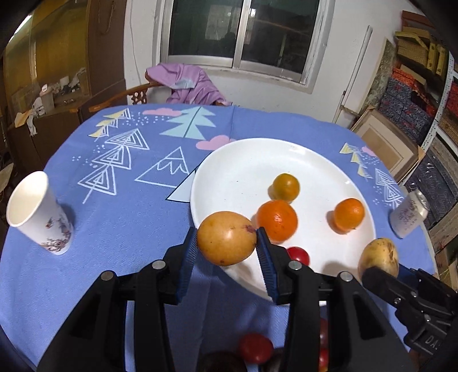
What's the distance to the blue patterned tablecloth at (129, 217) from the camera position, in centimetres? Just the number.

18.9

What's the z-distance of the yellow-orange round fruit at (226, 237) from the camera, in centimetres? Just the number.

10.3

Hey, which is nearer the camera, the purple garment or the white plate?

white plate

Estimate the yellow-orange round fruit at (226, 237)'s real width, not how big it looks in the image. Give it in centimetres. Just the number.

3.8

Give the 3D distance separating the yellow-orange round fruit at (226, 237) and the red fruit at (298, 255). Give it in centimetres. Just the number.

8.7

